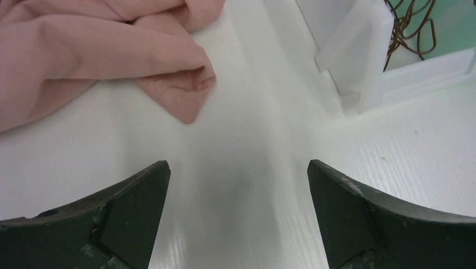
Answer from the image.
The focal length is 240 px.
<question>Work out how far the gripper fingertips are from the white bin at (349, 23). [meters]</question>
<answer>0.123 meters</answer>
<question>From fingertips to the pink cloth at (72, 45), what's the distance? [meters]</question>
<answer>0.122 meters</answer>
